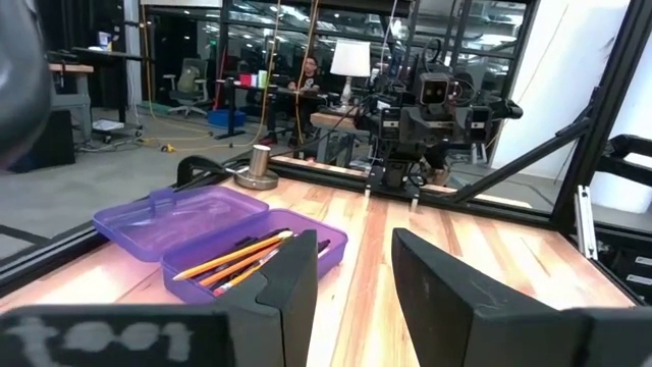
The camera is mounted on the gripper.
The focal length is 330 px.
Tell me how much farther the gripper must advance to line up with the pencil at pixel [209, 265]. Approximately 19.7 centimeters.
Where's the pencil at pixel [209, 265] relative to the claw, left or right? Left.
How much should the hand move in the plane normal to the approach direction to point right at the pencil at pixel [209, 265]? Left 13.4 centimeters and down 13.8 centimeters.
